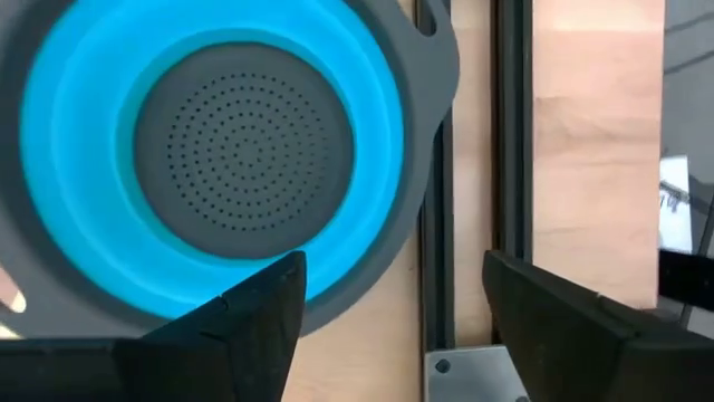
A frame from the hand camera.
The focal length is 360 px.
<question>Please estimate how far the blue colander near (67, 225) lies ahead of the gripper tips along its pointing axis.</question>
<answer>2.6 inches.</answer>
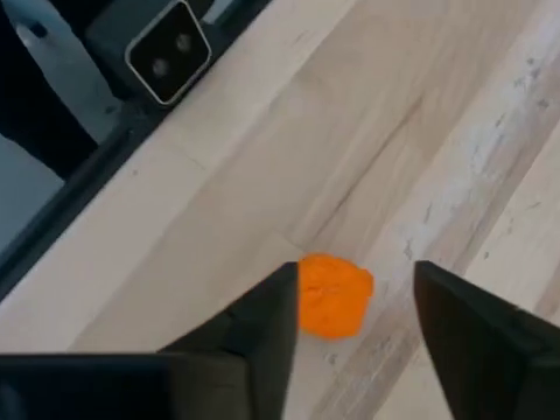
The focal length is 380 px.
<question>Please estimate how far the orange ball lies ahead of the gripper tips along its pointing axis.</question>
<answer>1.8 inches.</answer>
